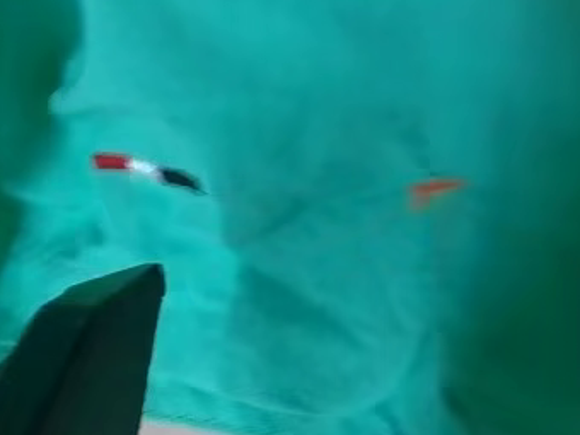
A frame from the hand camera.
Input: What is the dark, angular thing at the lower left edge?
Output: Probably a gripper finger
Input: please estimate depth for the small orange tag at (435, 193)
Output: 8.5cm
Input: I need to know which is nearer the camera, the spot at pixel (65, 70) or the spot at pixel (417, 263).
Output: the spot at pixel (417, 263)
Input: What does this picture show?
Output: A blurry view of rumpled teal fabric with a couple of small items on it and a dark gripper finger at the lower left.
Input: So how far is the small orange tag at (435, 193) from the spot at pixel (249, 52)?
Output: 3.2cm
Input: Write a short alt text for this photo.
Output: Small colorful items lie on a wrinkled teal cloth near a dark gripper finger.
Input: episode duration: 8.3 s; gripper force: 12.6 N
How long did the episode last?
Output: 8.3 s
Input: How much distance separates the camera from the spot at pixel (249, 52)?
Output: 9.3cm
